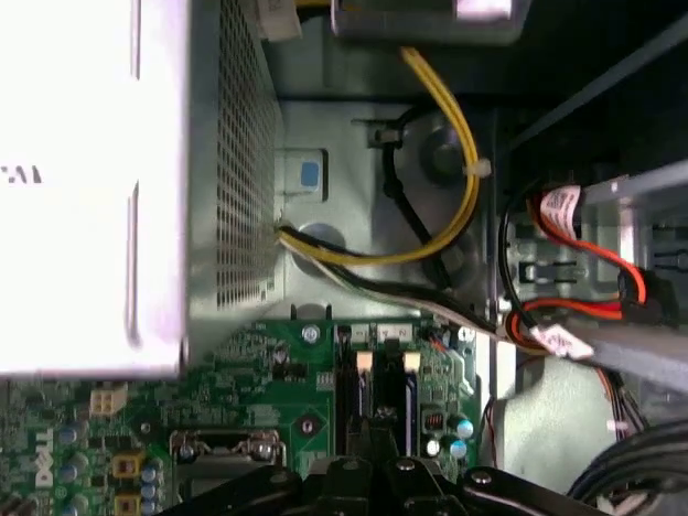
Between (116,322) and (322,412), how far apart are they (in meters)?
0.16

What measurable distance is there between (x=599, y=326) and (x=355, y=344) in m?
0.10

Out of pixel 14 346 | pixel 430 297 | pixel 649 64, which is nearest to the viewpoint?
pixel 14 346

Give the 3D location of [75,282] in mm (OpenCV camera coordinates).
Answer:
(-39, 4, 63)

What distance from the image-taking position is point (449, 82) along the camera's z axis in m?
0.19

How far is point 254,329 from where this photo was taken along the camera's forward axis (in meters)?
0.20

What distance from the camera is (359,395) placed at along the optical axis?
0.20 m

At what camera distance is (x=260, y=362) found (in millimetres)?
204

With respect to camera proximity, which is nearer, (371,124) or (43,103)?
(43,103)

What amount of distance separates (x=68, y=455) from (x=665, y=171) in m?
0.26

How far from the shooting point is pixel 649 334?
0.419 ft

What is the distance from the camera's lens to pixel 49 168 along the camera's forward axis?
0.207 ft

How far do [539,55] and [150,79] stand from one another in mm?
151

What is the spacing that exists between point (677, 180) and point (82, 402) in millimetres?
242

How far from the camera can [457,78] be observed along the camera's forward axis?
0.19m

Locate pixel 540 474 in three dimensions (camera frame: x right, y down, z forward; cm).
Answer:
(10.1, 11.2, 22.2)

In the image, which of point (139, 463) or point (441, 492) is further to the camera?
point (139, 463)

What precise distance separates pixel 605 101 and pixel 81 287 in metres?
0.15

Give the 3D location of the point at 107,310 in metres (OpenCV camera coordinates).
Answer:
(-0.035, 0.008, 0.063)

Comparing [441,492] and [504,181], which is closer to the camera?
[441,492]

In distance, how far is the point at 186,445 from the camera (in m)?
0.20

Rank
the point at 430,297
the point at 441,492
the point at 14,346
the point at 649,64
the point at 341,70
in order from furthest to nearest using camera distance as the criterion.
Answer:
1. the point at 430,297
2. the point at 341,70
3. the point at 649,64
4. the point at 441,492
5. the point at 14,346

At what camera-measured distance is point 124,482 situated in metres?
0.20
